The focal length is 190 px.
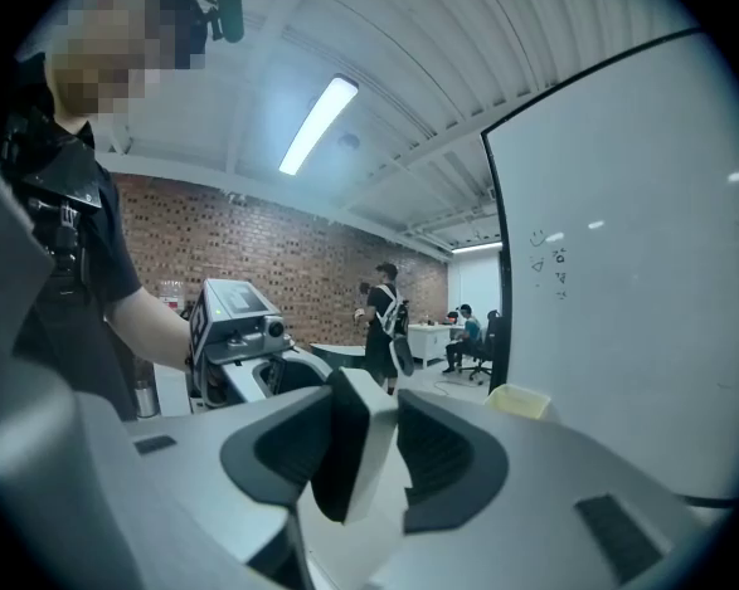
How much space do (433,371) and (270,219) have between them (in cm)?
343.7

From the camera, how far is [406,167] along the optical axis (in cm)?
185.5

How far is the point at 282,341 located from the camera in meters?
0.199

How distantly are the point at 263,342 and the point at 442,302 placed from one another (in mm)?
4742

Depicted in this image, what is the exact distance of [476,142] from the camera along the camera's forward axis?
1544 mm

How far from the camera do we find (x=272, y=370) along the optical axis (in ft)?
0.558

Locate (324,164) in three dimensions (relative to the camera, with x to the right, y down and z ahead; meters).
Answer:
(-0.533, -1.546, 1.950)

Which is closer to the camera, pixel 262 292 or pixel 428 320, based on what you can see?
pixel 262 292

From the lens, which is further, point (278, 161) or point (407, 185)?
point (407, 185)

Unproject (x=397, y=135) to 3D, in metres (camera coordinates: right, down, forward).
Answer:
(0.283, -1.620, 1.579)

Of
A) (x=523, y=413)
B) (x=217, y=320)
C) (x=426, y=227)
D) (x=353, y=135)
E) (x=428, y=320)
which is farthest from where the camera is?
(x=428, y=320)

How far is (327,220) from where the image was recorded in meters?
2.618

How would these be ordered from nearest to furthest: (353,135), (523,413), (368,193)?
(523,413) < (353,135) < (368,193)

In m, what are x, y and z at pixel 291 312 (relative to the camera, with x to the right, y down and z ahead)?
(-0.988, 0.224, 2.302)

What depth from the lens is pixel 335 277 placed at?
270.3cm

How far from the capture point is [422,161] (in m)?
1.726

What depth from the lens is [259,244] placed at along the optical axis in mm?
2050

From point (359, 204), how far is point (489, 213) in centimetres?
203.2

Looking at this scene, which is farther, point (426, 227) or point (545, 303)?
point (426, 227)

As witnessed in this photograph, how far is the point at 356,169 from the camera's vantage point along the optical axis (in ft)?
6.896

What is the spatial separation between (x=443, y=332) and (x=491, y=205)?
2.404 meters

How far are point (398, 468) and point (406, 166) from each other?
2424 millimetres

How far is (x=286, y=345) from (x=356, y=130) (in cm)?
212.3
